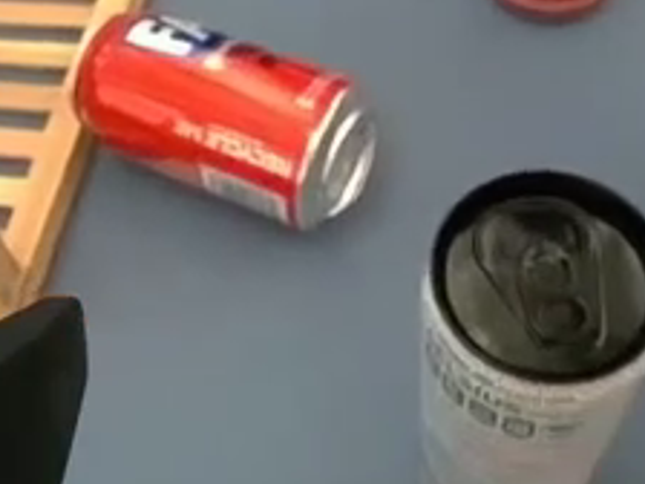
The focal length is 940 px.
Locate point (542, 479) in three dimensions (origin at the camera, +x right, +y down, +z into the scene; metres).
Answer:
(0.060, 0.065, 0.259)

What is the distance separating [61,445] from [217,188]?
29.0 cm

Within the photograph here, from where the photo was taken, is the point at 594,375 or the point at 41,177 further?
the point at 41,177

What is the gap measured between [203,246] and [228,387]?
0.221 ft

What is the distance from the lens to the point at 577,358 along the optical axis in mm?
211

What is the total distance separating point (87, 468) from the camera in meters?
0.363

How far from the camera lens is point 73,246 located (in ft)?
1.358

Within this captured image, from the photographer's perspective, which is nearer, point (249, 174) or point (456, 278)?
point (456, 278)

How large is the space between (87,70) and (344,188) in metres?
0.121

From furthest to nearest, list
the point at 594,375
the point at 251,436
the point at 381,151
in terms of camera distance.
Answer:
the point at 381,151
the point at 251,436
the point at 594,375

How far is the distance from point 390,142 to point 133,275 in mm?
131

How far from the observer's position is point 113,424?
37.1cm

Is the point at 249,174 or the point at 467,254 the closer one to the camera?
the point at 467,254

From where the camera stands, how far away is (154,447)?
0.365 metres

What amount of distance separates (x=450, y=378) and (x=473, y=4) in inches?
11.59

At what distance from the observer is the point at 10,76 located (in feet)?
1.509

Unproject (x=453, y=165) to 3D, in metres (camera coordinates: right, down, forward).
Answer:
(0.060, -0.035, 0.424)

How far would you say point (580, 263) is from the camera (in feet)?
0.728

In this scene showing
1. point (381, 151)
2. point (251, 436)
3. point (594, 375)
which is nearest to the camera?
point (594, 375)

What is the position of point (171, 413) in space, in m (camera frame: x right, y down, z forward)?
(-0.059, 0.067, 0.371)

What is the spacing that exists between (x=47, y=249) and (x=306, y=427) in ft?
0.447

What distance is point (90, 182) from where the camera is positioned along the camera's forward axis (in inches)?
16.90

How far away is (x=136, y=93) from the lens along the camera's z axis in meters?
0.383
